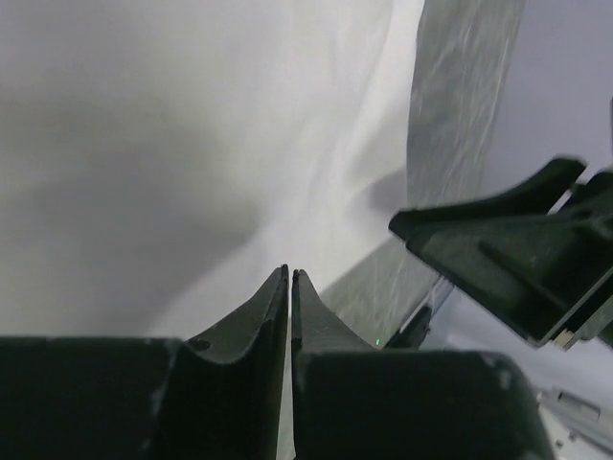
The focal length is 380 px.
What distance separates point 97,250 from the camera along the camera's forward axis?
0.134 m

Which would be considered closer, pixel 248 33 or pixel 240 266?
pixel 248 33

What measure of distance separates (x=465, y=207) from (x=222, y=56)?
0.159 meters

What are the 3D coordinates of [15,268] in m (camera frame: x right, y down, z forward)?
(-0.090, 0.011, 0.115)

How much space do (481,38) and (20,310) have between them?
1.365 ft

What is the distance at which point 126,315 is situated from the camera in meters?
0.157

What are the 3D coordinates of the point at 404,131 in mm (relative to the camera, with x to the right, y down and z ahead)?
(76, -77, 284)

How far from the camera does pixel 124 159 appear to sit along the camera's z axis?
0.428 feet

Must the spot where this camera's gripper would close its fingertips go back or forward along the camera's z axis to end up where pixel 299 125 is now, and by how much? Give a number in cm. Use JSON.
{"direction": "forward", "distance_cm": 3.7}

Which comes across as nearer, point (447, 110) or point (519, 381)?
point (519, 381)

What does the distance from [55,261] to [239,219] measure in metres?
0.081

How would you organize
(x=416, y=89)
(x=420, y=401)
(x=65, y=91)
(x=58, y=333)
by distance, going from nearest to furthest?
(x=420, y=401)
(x=65, y=91)
(x=58, y=333)
(x=416, y=89)

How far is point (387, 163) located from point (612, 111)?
0.355 m

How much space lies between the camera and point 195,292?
183 millimetres

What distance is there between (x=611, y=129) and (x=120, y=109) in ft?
1.827

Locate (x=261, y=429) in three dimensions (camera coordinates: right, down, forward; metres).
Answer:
(-0.008, 0.037, 0.069)

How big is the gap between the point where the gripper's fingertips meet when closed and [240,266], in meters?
0.053

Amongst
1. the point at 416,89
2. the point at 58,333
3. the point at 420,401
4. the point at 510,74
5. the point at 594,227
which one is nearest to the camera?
the point at 420,401

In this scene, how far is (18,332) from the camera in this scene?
0.122 meters

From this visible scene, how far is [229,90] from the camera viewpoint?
0.510 ft

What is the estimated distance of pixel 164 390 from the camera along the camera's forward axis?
0.105 ft

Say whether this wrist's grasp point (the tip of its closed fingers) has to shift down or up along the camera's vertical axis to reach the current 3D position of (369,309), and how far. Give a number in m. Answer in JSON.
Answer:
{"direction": "down", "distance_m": 0.058}

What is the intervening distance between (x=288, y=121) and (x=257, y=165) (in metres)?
0.026

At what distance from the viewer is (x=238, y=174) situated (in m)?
0.174

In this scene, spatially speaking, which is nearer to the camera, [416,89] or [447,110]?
[416,89]

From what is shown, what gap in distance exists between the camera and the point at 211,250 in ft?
0.581

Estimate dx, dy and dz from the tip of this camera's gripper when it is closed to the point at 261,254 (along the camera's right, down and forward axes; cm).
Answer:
(-1.8, -0.6, 5.2)
